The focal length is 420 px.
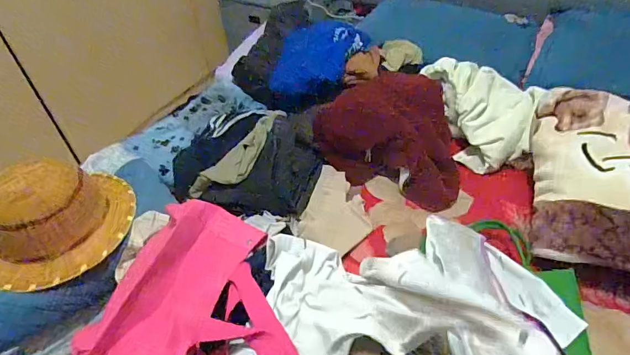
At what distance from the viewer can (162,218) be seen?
867 millimetres

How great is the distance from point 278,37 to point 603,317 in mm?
1177

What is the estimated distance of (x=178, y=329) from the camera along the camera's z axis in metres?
0.693

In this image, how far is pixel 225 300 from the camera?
68.3cm

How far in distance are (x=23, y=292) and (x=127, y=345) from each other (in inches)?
9.94

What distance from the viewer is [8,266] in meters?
0.764

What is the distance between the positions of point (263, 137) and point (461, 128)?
21.91 inches

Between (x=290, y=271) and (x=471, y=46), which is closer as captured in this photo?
(x=290, y=271)

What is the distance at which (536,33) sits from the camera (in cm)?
159.7

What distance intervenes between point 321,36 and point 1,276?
106.3cm

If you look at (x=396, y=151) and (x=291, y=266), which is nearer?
(x=291, y=266)

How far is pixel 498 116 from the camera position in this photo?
1.174 metres

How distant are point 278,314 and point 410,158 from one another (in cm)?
62.6

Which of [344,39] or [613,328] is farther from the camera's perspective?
[344,39]

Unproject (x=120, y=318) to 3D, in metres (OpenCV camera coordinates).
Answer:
(-0.314, 0.228, 0.673)

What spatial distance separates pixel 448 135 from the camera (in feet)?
3.807

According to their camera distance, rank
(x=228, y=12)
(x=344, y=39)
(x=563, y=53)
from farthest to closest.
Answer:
1. (x=228, y=12)
2. (x=563, y=53)
3. (x=344, y=39)

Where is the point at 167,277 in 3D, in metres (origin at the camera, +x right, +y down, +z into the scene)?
(-0.255, 0.173, 0.721)

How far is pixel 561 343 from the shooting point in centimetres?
70.4

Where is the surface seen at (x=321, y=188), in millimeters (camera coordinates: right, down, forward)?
(17, 29, 1101)

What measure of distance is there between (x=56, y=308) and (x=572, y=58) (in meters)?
1.864

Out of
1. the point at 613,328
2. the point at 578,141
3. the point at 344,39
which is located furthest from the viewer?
the point at 344,39

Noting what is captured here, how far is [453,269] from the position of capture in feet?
2.522
